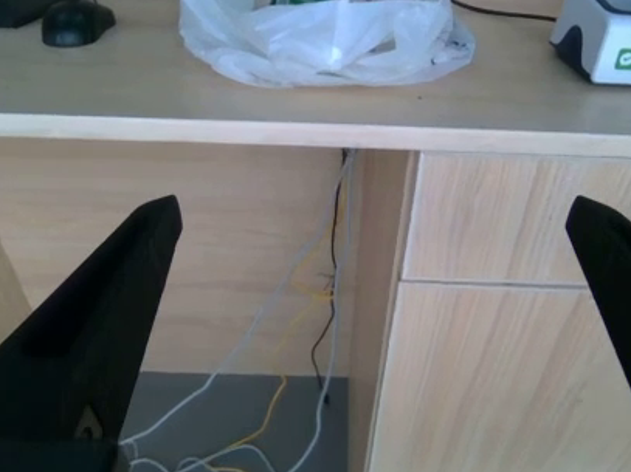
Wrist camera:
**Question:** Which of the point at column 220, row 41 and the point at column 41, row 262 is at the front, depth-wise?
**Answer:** point at column 220, row 41

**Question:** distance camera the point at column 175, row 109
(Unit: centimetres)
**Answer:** 36.1

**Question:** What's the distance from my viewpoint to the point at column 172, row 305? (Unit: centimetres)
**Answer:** 111.8

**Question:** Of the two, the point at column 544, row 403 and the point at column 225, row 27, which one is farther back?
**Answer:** point at column 544, row 403

